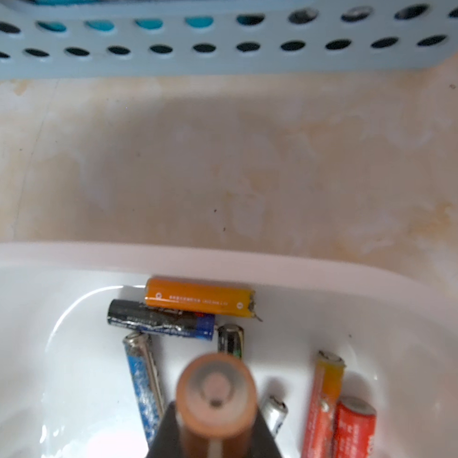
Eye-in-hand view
I want to know the distance between the gripper fingertips and the red battery at pixel (356,416). Reply in plain English. Answer: About 6.0 cm straight-line.
